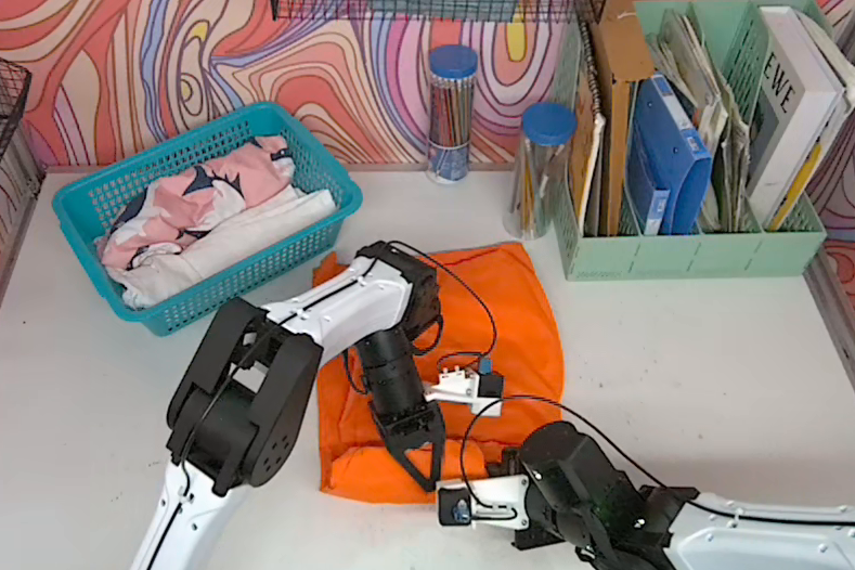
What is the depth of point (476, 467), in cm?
85.6
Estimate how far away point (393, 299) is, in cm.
75.3
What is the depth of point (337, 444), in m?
0.94
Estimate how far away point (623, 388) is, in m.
0.98
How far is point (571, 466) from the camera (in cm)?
67.5
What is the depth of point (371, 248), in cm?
80.9
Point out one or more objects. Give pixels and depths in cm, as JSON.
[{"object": "short clear tube blue lid", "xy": [546, 210], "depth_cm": 112.0}, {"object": "teal plastic basket", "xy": [195, 224], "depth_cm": 111.0}, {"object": "pink white folded clothes", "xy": [250, 193], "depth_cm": 113.9}, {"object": "tall clear tube blue lid", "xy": [451, 67], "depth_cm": 109.3}, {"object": "green desk organizer", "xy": [698, 167], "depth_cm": 93.5}, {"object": "brown cardboard folder", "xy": [621, 38], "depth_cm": 90.3}]
